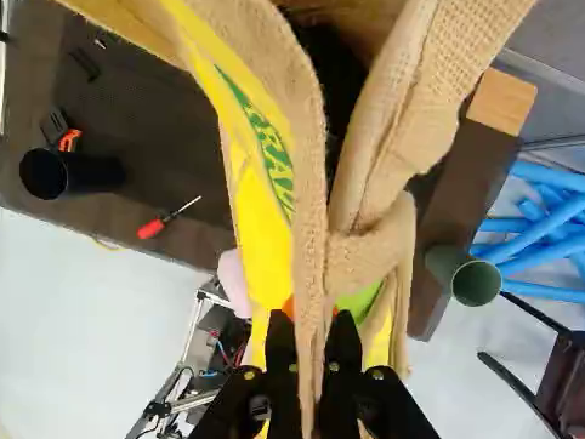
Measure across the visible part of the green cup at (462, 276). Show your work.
Real span ≈ 15.5 cm
Endpoints: (425, 258), (497, 294)
Span in the image = √((497 - 425)² + (294 - 258)²) = 80 px
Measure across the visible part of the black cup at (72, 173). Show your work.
Real span ≈ 6.9 cm
Endpoints: (72, 153), (72, 194)
Span in the image = 194 - 153 = 41 px
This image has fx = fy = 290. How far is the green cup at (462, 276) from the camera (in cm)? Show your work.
Distance = focal length × real span / span in the image = 290 × 15.5 / 80 = 56.2 cm
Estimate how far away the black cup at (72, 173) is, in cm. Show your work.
Distance = focal length × real span / span in the image = 290 × 6.9 / 41 = 48.8 cm
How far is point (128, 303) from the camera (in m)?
1.37
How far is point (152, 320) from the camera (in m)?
1.39
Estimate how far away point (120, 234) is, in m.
0.66
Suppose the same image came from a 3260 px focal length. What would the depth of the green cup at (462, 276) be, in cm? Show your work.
Distance = focal length × real span / span in the image = 3260 × 15.5 / 80 = 631.6 cm
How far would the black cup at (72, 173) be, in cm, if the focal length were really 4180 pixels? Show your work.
Distance = focal length × real span / span in the image = 4180 × 6.9 / 41 = 703.5 cm
